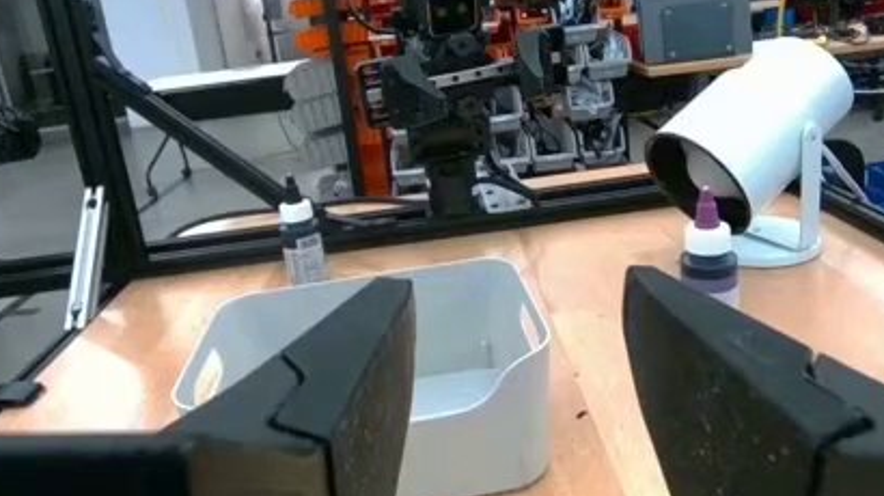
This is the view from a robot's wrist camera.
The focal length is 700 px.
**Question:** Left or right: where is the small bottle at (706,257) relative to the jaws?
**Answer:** right

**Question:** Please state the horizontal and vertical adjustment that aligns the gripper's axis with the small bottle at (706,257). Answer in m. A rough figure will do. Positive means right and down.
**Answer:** 0.14, 0.14

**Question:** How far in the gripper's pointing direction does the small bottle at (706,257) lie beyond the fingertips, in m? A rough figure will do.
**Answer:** 0.28

